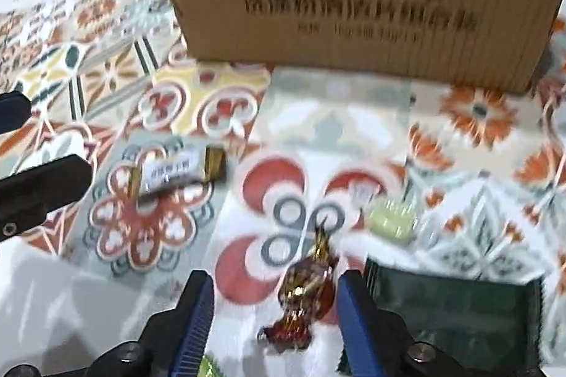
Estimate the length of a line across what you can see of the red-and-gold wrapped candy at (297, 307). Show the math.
Physical span ≈ 5.2 cm
Edges: (274, 348), (331, 250)
Span in pixels = √((331 - 274)² + (348 - 250)²) = 113 px
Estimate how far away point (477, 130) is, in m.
0.201
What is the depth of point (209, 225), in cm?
19.5
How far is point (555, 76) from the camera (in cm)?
21.5
